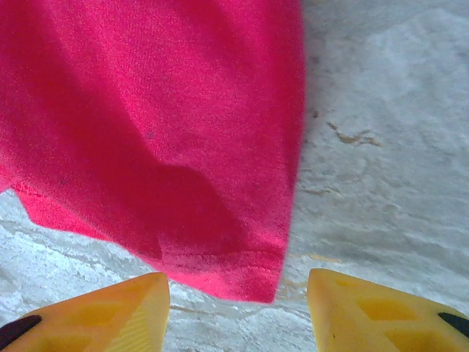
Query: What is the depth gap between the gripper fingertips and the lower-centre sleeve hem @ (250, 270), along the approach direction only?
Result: about 0.6 in
